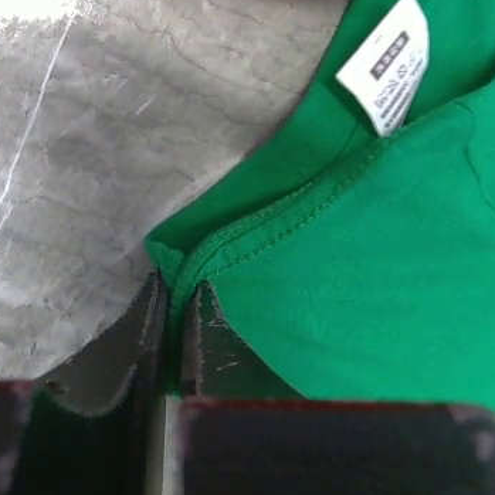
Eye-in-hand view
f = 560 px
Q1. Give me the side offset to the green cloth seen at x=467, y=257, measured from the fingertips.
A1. Right by 9.3 centimeters

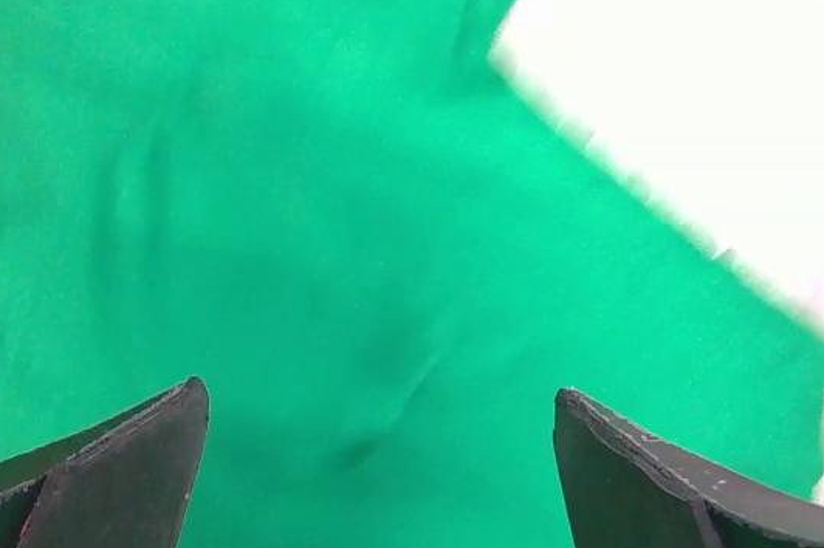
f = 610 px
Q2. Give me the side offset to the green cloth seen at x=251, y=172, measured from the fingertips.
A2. Left by 6.1 centimeters

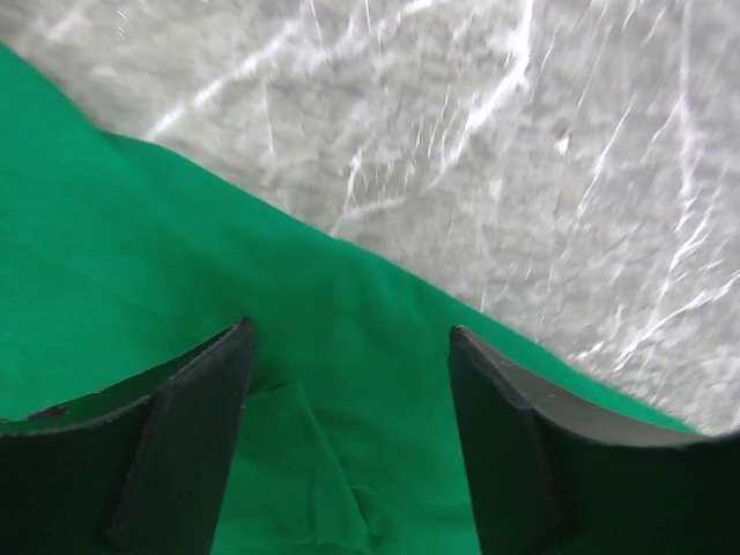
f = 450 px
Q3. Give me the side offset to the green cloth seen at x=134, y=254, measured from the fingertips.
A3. Left by 6.6 centimeters

